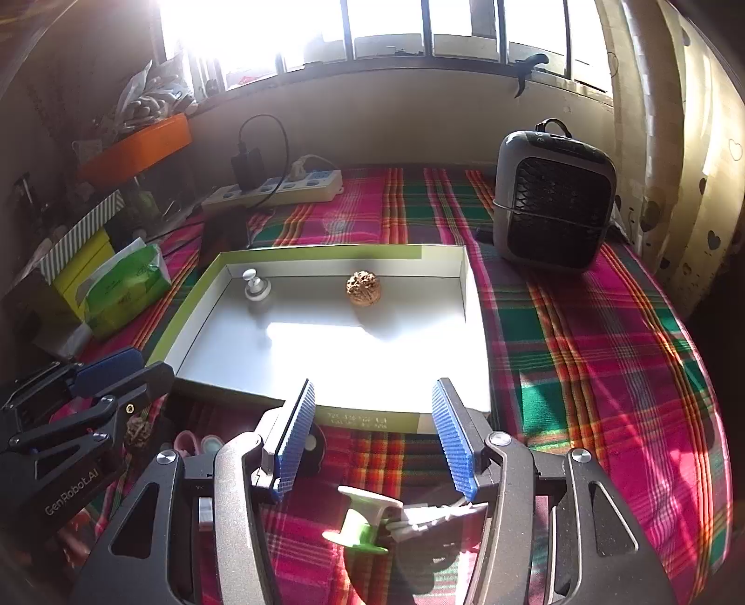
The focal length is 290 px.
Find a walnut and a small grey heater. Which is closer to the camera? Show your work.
Walnut: at (363, 286), depth ≈ 21.9 cm
Small grey heater: at (554, 190), depth ≈ 18.7 cm
Depths: 18.7 < 21.9
Closer to the camera: small grey heater
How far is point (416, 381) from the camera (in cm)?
18.3
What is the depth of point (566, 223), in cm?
19.9
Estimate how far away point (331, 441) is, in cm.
16.1
